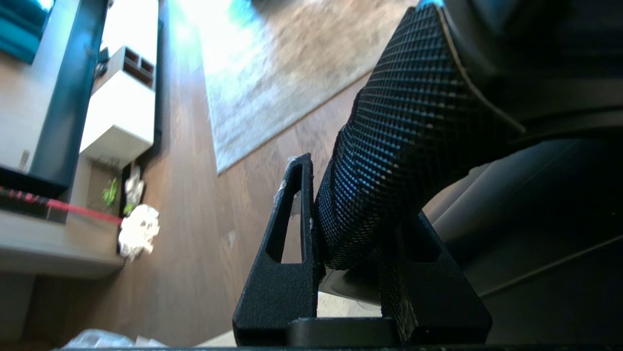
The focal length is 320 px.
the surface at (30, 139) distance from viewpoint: 2.2 m
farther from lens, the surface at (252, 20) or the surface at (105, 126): the surface at (252, 20)
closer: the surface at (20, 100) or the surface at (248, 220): the surface at (248, 220)
